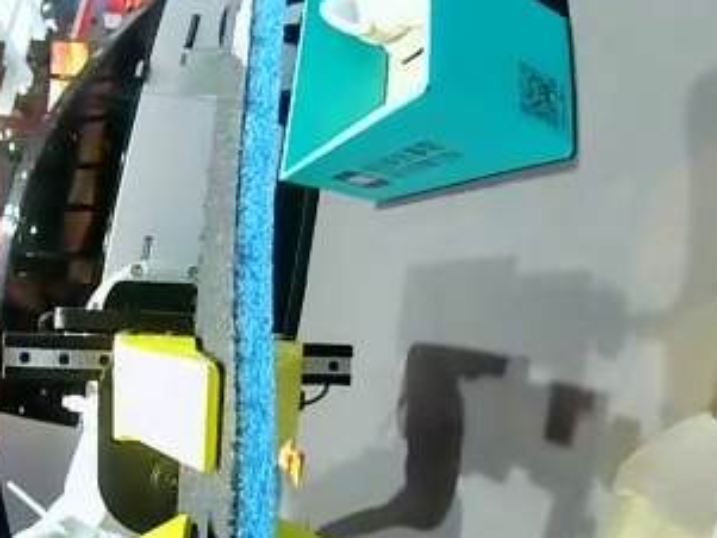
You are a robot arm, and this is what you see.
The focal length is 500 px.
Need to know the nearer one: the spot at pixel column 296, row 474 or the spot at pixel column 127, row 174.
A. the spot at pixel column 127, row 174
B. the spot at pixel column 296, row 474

B.

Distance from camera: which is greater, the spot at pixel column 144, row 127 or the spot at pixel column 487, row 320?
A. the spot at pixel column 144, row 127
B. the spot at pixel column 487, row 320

A.

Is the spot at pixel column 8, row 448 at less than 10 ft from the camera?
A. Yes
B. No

A.

